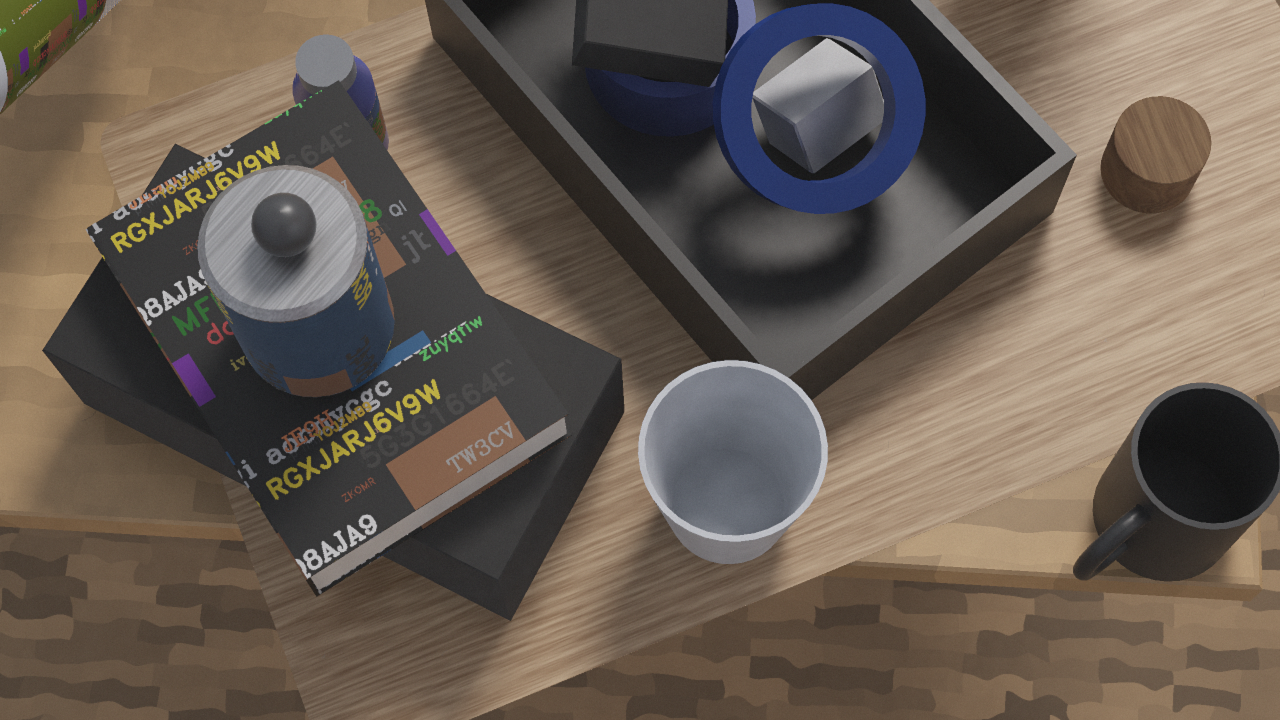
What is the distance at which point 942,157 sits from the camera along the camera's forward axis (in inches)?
47.83

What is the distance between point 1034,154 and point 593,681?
2.393 feet

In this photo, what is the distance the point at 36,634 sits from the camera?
1.762 meters

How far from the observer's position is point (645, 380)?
3.861 feet

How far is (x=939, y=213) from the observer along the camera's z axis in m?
1.204

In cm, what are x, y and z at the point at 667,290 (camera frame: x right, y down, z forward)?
(1.5, -3.7, 116.3)

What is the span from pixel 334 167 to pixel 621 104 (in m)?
0.185

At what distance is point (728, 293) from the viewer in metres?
1.190

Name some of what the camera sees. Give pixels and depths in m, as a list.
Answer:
- mug [1193, 474]: 1.152 m
- can [302, 297]: 0.948 m

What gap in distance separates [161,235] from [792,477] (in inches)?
13.31

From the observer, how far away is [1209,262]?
1195mm

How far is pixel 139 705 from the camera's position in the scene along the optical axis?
1742 mm

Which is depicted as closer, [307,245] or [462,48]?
[307,245]

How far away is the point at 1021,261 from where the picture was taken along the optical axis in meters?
1.197

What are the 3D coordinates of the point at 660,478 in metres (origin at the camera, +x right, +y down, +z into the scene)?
(0.010, 0.060, 1.110)

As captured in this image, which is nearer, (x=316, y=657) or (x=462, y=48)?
(x=316, y=657)

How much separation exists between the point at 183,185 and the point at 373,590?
0.229 meters

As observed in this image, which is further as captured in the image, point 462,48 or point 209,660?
point 209,660
